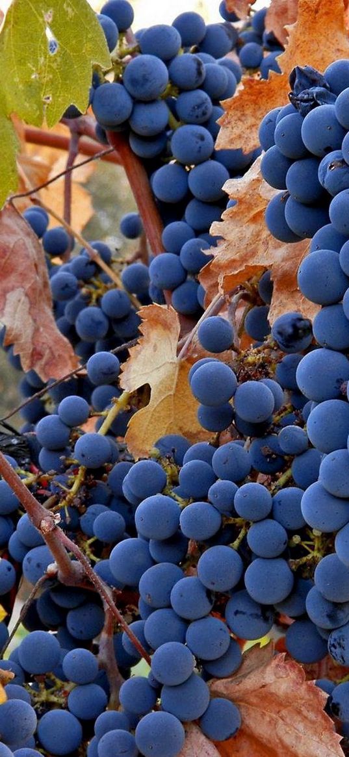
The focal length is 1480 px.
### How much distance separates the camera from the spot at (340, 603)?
Roughly 15.7 inches from the viewpoint.

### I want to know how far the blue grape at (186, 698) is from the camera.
16.2 inches or so.

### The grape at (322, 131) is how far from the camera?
14.6 inches or so.

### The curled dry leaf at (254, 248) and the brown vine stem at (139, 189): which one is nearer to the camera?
The curled dry leaf is in front.

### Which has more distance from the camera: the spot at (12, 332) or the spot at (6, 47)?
The spot at (12, 332) lies farther out.

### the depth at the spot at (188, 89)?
Roughly 20.9 inches from the viewpoint.

